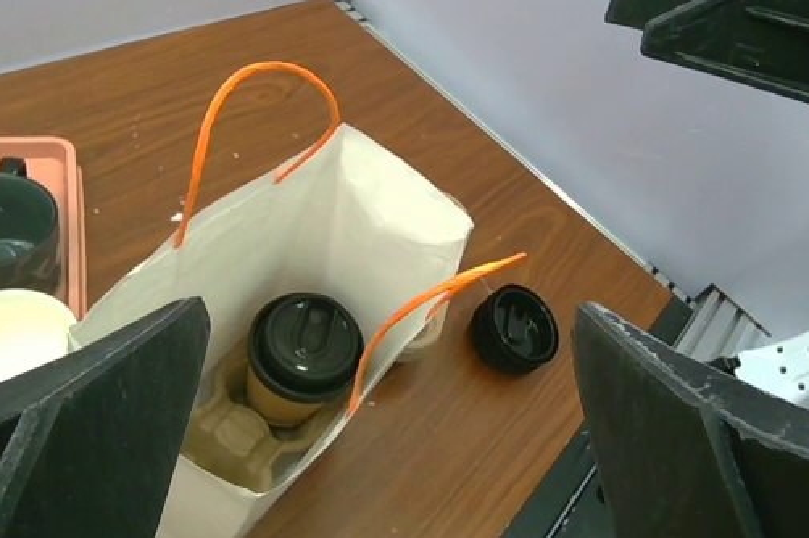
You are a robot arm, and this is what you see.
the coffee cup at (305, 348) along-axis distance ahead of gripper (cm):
15.1
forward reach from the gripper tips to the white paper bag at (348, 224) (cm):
21.4
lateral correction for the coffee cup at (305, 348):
left
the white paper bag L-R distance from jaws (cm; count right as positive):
-4.2
